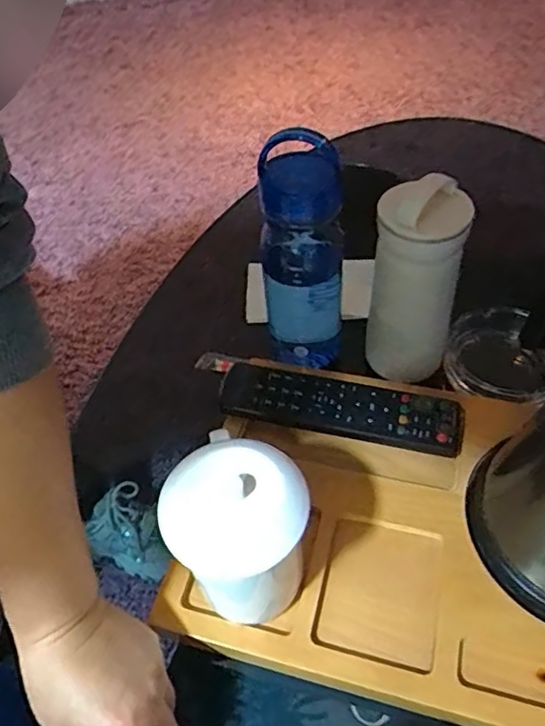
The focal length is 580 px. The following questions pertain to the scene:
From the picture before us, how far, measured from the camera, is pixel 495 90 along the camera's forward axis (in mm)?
1895

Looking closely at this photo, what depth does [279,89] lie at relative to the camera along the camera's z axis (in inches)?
81.46

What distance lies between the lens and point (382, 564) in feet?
1.342

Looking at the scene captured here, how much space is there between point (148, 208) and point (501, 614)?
1314 millimetres

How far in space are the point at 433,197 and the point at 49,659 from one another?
385 mm

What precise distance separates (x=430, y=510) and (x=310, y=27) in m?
2.346

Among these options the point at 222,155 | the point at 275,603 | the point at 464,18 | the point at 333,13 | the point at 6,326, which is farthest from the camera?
the point at 333,13

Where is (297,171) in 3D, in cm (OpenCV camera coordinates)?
(1.9, -14.2, 43.0)

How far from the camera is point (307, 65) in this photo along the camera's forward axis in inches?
83.63

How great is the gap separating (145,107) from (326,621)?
1.789 metres

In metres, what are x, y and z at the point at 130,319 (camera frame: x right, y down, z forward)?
(-0.298, -0.091, 1.216)

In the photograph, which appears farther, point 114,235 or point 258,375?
point 114,235

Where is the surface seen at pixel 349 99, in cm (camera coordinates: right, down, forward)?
(24.6, -84.3, 186.0)

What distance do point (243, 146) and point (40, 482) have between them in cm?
147.8

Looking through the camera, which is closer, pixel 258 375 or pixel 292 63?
pixel 258 375

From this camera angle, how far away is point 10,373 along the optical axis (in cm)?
25.7

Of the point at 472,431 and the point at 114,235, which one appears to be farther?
the point at 114,235

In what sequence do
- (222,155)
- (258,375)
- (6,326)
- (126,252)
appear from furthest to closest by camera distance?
1. (222,155)
2. (126,252)
3. (258,375)
4. (6,326)

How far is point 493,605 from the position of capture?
0.383m

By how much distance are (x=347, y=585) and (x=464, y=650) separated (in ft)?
0.271

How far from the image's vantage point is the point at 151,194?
1.526 m

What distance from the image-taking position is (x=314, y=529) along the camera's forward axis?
1.393ft

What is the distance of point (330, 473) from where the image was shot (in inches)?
17.59
